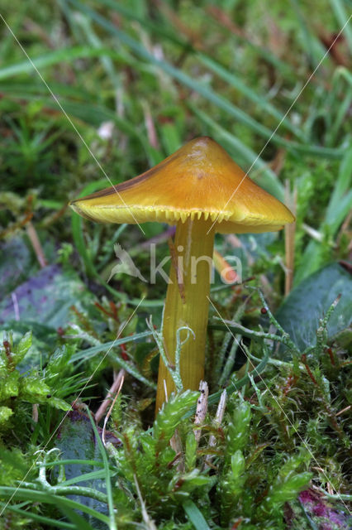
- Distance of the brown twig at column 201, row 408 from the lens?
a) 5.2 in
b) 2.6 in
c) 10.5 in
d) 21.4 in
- a)
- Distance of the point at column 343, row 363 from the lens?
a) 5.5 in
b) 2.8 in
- a)
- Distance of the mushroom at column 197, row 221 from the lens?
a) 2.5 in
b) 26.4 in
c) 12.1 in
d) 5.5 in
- d)
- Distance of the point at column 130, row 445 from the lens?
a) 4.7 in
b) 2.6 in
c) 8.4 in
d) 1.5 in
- a)
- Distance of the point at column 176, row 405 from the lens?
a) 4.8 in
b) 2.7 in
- a)
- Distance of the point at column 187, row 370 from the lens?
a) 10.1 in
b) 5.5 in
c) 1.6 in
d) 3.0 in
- b)
